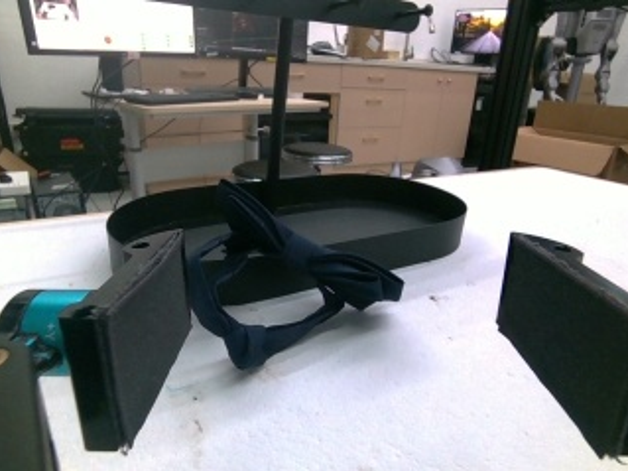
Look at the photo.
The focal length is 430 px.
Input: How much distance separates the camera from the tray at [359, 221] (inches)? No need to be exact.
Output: Maybe 16 in.
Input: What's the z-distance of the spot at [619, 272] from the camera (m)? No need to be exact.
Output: 0.33 m from the camera.
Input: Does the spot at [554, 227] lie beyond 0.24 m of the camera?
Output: Yes.
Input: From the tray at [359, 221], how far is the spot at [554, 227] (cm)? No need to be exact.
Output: About 20 cm apart.
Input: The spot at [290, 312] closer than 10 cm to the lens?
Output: No.
